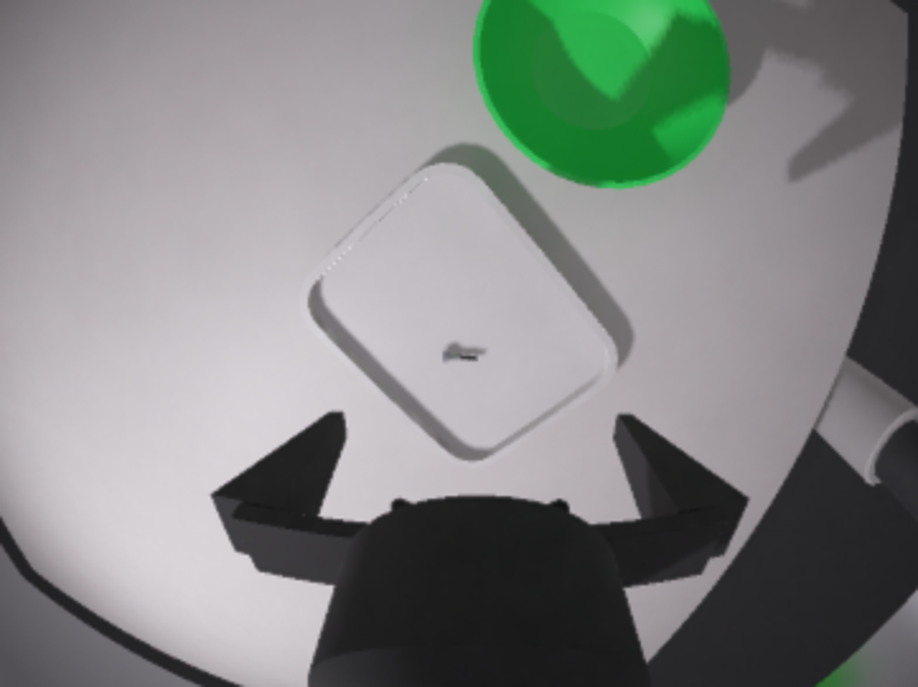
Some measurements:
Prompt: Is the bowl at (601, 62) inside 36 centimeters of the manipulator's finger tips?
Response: yes

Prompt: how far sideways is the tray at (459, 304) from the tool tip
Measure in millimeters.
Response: 13 to the left

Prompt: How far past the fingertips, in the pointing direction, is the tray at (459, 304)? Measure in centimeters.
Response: 10.6

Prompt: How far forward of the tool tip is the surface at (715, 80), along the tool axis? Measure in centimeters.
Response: 7.0

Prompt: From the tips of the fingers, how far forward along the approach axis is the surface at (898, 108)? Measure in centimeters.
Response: 10.2

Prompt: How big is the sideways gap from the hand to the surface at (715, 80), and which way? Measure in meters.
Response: 0.118 to the right

